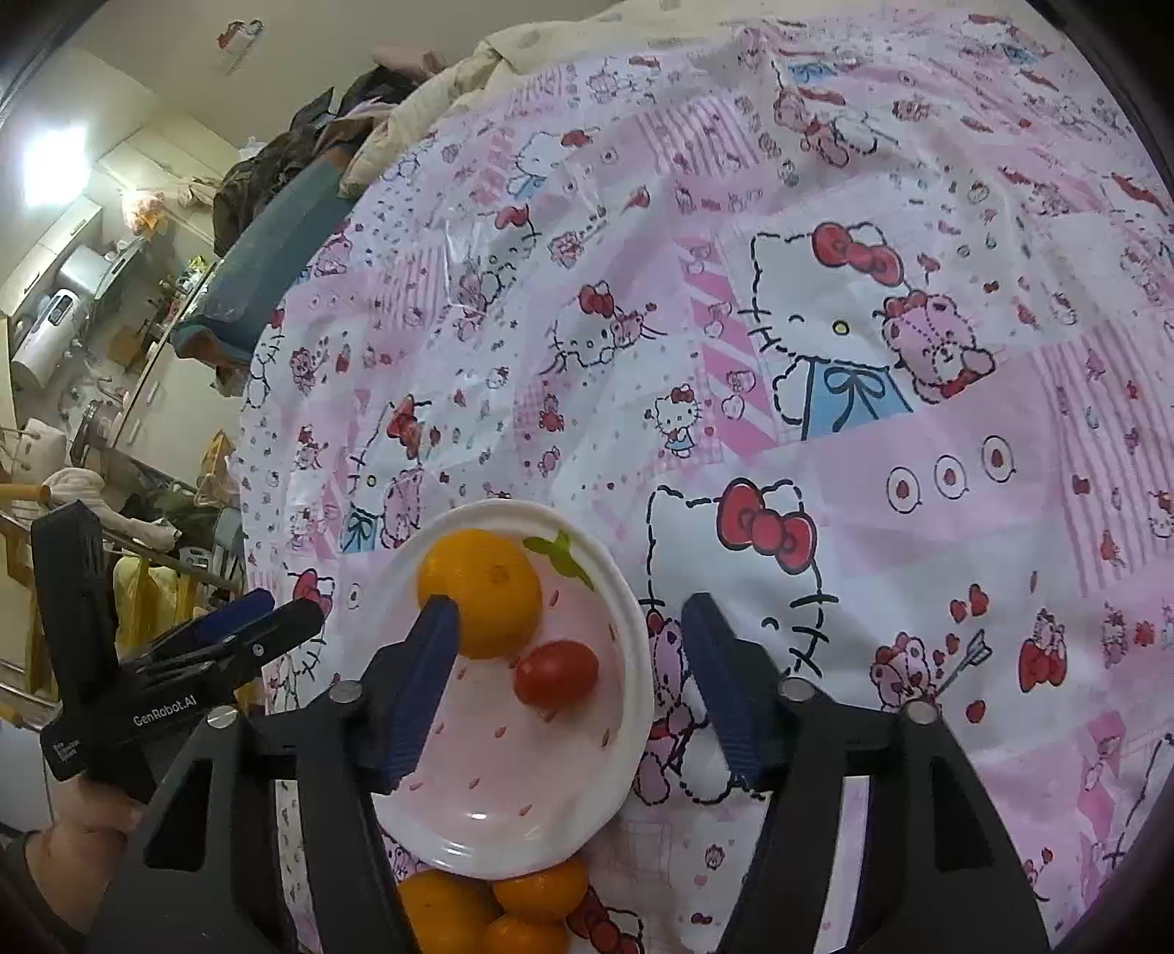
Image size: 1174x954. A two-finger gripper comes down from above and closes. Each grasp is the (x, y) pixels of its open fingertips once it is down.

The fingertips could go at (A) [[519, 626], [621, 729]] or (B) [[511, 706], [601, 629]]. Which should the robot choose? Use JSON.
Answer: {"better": "B", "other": "blocked"}

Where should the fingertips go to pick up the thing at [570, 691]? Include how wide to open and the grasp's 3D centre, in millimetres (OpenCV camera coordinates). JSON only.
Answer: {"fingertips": [[556, 729], [558, 620]], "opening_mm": 52, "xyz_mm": [-5, 85, 195]}

